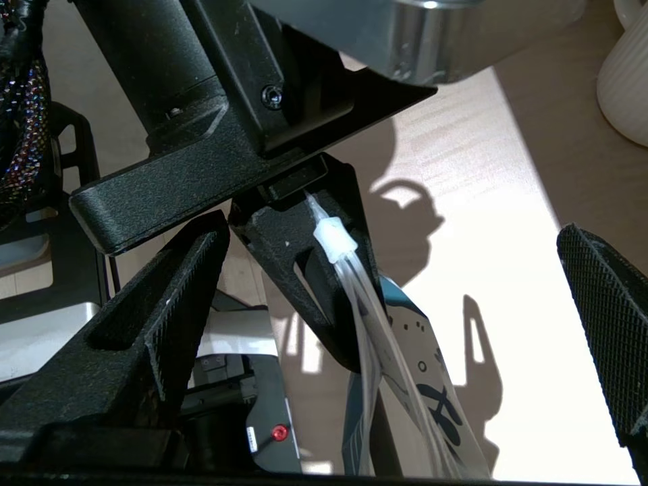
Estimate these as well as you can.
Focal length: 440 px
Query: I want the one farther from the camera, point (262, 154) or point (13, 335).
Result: point (13, 335)
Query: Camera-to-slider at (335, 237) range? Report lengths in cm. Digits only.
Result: 13.6
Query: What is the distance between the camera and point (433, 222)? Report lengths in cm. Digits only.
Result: 30.0
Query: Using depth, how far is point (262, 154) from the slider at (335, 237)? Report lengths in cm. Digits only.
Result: 3.5
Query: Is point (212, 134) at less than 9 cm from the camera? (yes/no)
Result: no
